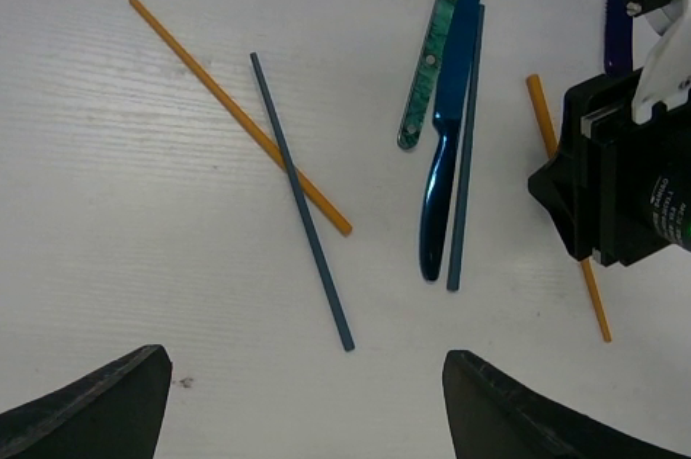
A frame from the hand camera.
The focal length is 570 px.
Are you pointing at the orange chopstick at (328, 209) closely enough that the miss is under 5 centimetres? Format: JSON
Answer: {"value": false}
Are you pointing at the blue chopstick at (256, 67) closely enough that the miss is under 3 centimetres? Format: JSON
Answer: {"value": false}
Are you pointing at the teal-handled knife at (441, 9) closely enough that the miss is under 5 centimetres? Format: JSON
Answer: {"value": false}
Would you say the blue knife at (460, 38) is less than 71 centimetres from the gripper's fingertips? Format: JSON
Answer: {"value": true}
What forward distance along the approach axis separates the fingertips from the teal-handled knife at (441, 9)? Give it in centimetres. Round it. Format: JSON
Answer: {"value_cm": 28}
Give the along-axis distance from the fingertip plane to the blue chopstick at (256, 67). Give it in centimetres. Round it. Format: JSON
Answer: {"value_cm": 24}
